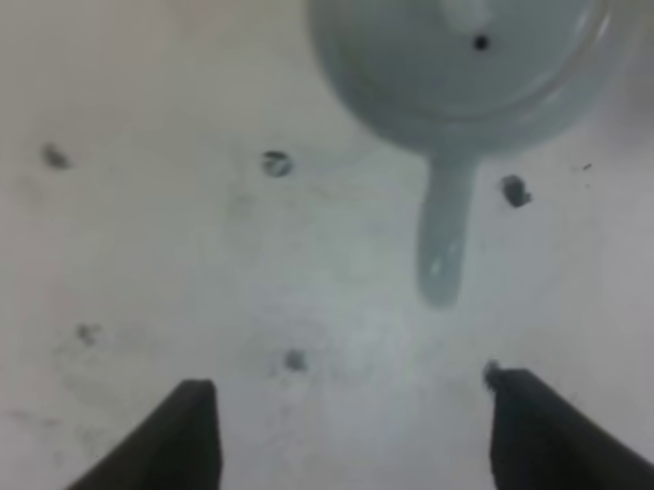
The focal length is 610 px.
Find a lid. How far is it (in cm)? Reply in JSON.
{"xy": [451, 60], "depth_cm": 18.0}
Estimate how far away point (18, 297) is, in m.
0.249
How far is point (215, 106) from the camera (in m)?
0.204
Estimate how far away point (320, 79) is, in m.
0.192
